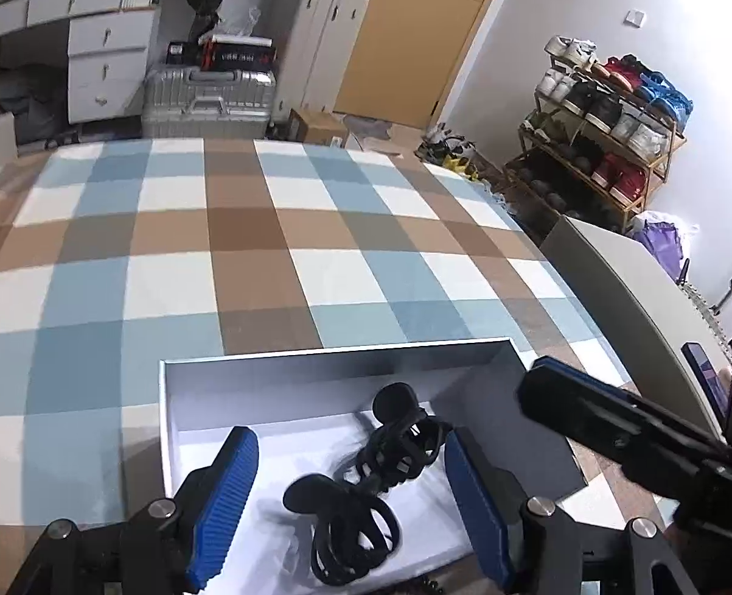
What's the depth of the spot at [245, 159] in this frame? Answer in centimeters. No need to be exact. 40 cm.
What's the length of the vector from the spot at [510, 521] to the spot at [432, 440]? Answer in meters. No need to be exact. I get 0.10 m.
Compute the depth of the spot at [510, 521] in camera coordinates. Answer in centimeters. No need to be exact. Roughly 7 cm from the viewpoint.
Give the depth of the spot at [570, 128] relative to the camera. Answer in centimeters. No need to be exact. The depth is 137 cm.
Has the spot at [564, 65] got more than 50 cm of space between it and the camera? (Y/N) Y
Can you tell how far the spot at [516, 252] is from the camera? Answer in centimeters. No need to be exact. It's 44 cm away.
